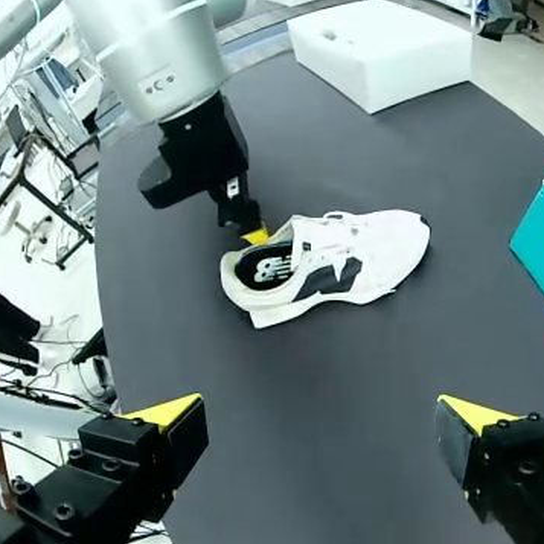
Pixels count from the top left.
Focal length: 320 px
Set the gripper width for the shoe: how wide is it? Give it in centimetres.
11.4 cm

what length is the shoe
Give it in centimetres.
28.9 cm

